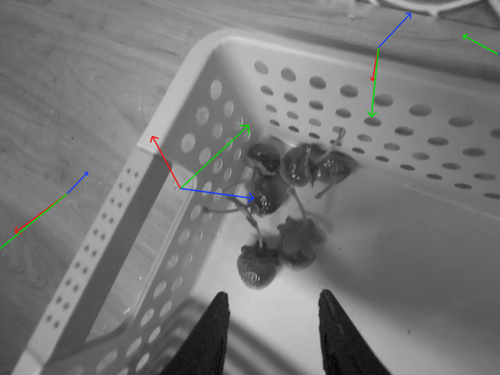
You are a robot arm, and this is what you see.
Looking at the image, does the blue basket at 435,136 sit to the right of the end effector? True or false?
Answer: True
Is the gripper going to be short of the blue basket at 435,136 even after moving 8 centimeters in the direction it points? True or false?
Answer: False
